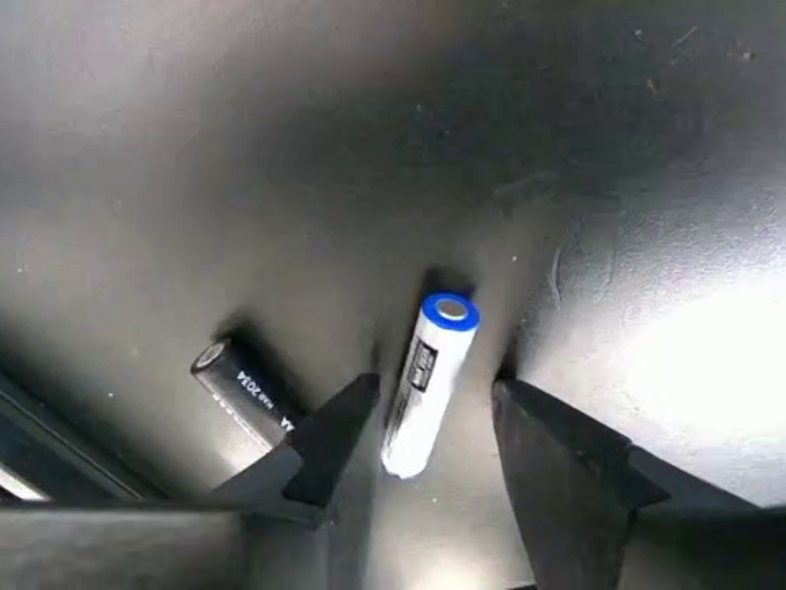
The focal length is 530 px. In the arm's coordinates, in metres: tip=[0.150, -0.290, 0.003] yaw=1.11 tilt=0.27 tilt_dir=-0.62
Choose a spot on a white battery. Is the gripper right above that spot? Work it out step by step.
White battery: pixel (446, 325)
Where the gripper would land: (437, 392)
Offset right in the picture ≈ 0.000 m
Offset up in the picture ≈ 0.022 m
Picture right, in the arm's axes = (cos(yaw), sin(yaw)) = (cos(1.11), sin(1.11)) = (0.445, 0.896)
Picture up, in the arm's axes = (-sin(yaw), cos(yaw)) = (-0.896, 0.445)
Move = offset right * picture right + offset up * picture up = 0.000 * (0.445, 0.896) + 0.022 * (-0.896, 0.445) = (-0.020, 0.010) m
New position = tip + move = (0.150, -0.290) + (-0.020, 0.010) = (0.130, -0.280) m
Length of the move = sqrt((-0.020)^2 + 0.010^2) = 0.022 m
Lined up (within 0.02 m)? 0.022 >= 0.02, so no
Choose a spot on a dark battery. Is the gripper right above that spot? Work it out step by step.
Dark battery: pixel (249, 392)
Where the gripper would land: (437, 392)
Offset right in the picture ≈ -0.038 m
Offset up in the picture ≈ 0.001 m
Picture right, in the arm's axes = (cos(yaw), sin(yaw)) = (cos(1.11), sin(1.11)) = (0.445, 0.896)
Picture up, in the arm's axes = (-sin(yaw), cos(yaw)) = (-0.896, 0.445)
Move = offset right * picture right + offset up * picture up = -0.038 * (0.445, 0.896) + 0.001 * (-0.896, 0.445) = (-0.018, -0.034) m
New position = tip + move = (0.150, -0.290) + (-0.018, -0.034) = (0.132, -0.324) m
Length of the move = sqrt((-0.018)^2 + (-0.034)^2) = 0.038 m
Lined up (within 0.02 m)? 0.038 >= 0.02, so no
